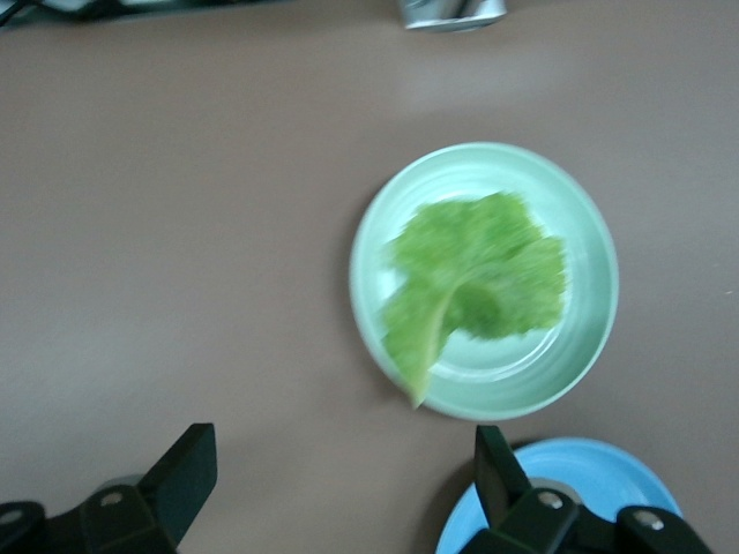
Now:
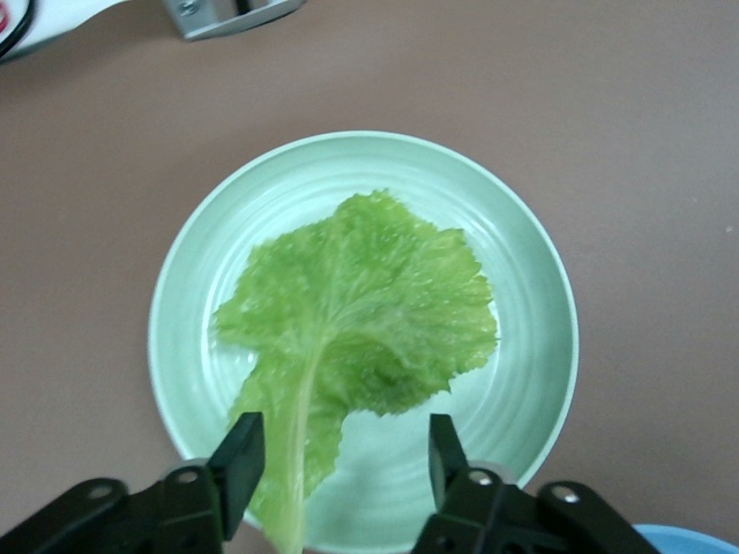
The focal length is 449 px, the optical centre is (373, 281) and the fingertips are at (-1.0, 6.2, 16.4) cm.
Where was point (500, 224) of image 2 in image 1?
[586, 241]
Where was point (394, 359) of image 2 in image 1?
[495, 308]
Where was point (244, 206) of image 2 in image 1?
[422, 177]
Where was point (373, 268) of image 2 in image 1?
[497, 245]
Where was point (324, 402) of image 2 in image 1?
[446, 319]
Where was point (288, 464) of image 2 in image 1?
[424, 350]
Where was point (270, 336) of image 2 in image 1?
[422, 268]
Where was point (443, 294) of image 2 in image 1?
[537, 278]
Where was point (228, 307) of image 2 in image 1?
[396, 240]
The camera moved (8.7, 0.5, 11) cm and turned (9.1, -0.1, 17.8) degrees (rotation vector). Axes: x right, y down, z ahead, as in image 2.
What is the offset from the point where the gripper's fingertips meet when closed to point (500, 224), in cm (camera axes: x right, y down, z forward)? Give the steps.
In image 1: (586, 241)
Lens distortion: small
With the camera's turn undone = (586, 241) rotated by (-9.1, 0.1, -17.8) degrees = (573, 249)
Shift in x = 573 - 500 = 73 px
Pixels from centre = 573 - 373 = 200 px
Depth = (focal length · move right - pixels from centre · move ahead) / shift = (449 · 8.7 - 200 · 11) / 73 = (3906.3 - 2200) / 73 = 1706.3 / 73 = 23.4 cm
Right of the camera = (x - centre x) · depth / focal length = (500 - 373) · 23.4 / 449 = 6.6 cm
Down from the camera = (y - centre y) · depth / focal length = (224 - 281) · 23.4 / 449 = -3.0 cm
Offset = (right, down, depth) - fingertips = (6.6, -3.0, 23.4) - (-1.0, 6.2, 16.4) = (7.6, -9.2, 7.0) cm
Between the fingers? no
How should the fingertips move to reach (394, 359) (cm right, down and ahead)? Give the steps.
In image 1: (495, 308)
Lens distortion: small
With the camera's turn undone = (495, 308) rotated by (-9.1, 0.1, -17.8) degrees = (511, 340)
Shift in x = 511 - 394 = 117 px
Pixels from centre = 511 - 373 = 138 px
Depth = (focal length · move right - pixels from centre · move ahead) / shift = (449 · 8.7 - 138 · 11) / 117 = (3906.3 - 1518) / 117 = 2388.3 / 117 = 20.4 cm
Right of the camera = (x - centre x) · depth / focal length = (394 - 373) · 20.4 / 449 = 1.0 cm
Down from the camera = (y - centre y) · depth / focal length = (359 - 281) · 20.4 / 449 = 3.5 cm
Offset = (right, down, depth) - fingertips = (1.0, 3.5, 20.4) - (-1.0, 6.2, 16.4) = (2.0, -2.7, 4.0) cm
Between the fingers? no
